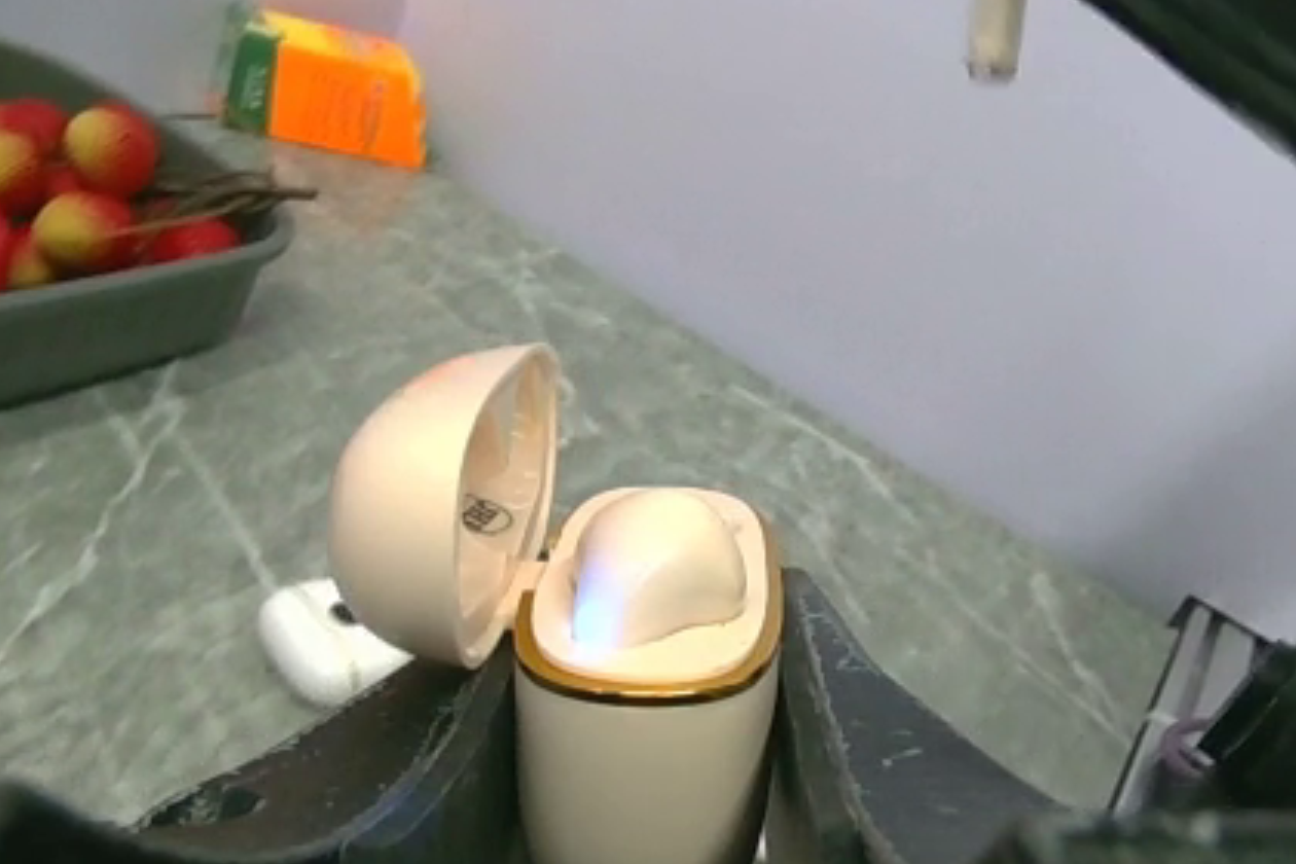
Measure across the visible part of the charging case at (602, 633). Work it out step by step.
Physical size ≈ 5.2 cm
Edge pixels: (426, 372), (752, 855)
Size in pixels = √((752 - 426)² + (855 - 372)²) = 583 px
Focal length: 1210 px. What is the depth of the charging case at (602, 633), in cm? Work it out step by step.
Distance = focal length · physical size / size in pixels = 1210 · 5.2 / 583 = 10.8 cm
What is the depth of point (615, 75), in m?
0.852
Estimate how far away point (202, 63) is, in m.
0.828
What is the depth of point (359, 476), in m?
0.098
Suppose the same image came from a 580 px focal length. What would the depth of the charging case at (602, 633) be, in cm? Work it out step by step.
Distance = focal length · physical size / size in pixels = 580 · 5.2 / 583 = 5.2 cm
